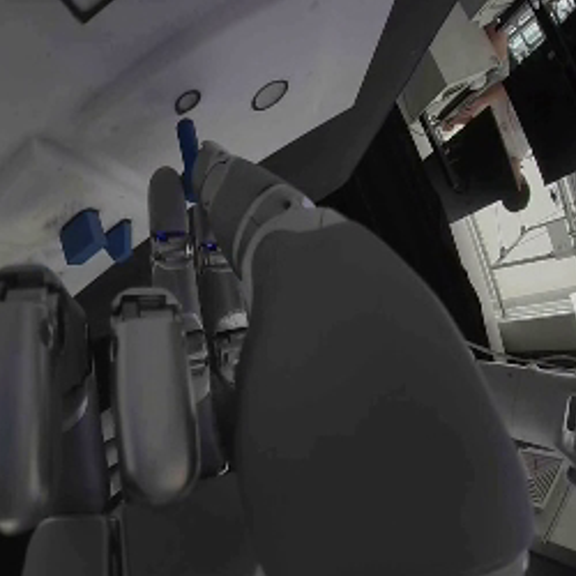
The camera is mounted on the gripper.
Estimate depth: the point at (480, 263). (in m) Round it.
3.5
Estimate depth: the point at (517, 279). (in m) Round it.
3.3
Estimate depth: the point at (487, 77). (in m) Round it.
1.3
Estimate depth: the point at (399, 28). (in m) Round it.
0.2
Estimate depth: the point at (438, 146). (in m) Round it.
1.3
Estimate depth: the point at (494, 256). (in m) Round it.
3.4
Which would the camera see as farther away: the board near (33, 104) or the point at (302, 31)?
point at (302, 31)
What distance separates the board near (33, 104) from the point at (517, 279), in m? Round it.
4.4
